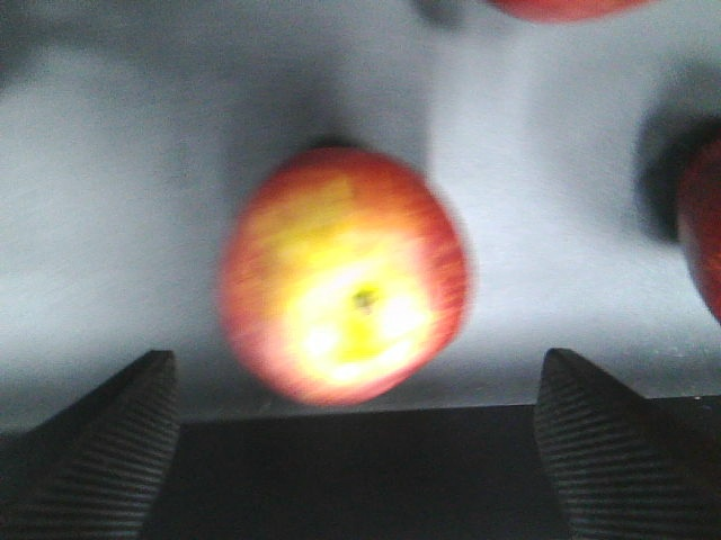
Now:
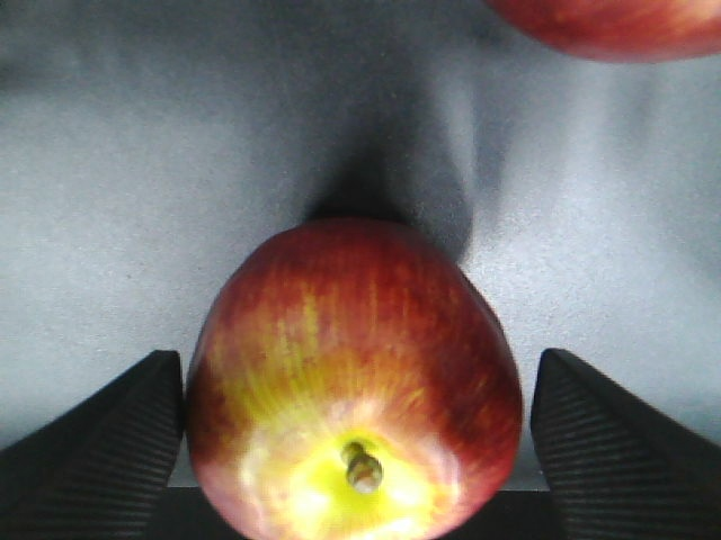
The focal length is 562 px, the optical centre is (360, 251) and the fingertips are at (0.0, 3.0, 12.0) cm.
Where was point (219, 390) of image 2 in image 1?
[264, 246]
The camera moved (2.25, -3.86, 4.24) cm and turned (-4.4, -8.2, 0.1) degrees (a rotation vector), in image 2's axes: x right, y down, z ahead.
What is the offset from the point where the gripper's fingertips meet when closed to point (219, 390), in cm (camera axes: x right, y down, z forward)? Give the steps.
Match in image 1: (264, 246)
Lens distortion: small
Corrected for the turn = (264, 246) rotated by (4.4, 8.2, -0.1) degrees = (345, 203)
Parallax in y = 203 - 390 = -187 px
Pixels from centre = 203 - 251 = -48 px
Depth = (focal length * move down - pixels from centre * move ahead) / parallax = (562 * (-3.86) - (-48) * 4.24) / (-187) = (-2169.32 - (-203.52)) / (-187) = -1965.8 / (-187) = 10.5 cm
Right of the camera = (x - centre x) * depth / focal length = (219 - 360) * 10.5 / 562 = -2.6 cm
Down from the camera = (y - centre y) * depth / focal length = (390 - 251) * 10.5 / 562 = 2.6 cm
Offset = (right, down, depth) - fingertips = (-2.6, 2.6, 10.5) - (0.0, 3.0, 12.0) = (-2.6, -0.4, -1.5) cm
Between the fingers? maybe
